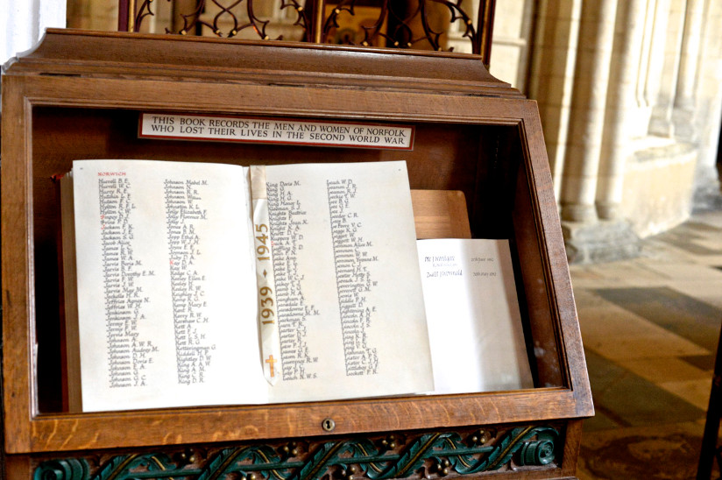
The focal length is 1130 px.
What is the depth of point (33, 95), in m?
1.59
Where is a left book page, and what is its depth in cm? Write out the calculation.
Location: (163, 285)
Edges: (151, 162), (177, 405)
Size in the image = √((177 - 151)² + (405 - 162)²) = 244 px
Real size ≈ 35.1 cm
Distance from the camera = focal length × real size / size in the image = 1130 × 35.1 / 244 = 162.6 cm
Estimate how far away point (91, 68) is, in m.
1.65
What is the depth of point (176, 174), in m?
1.67
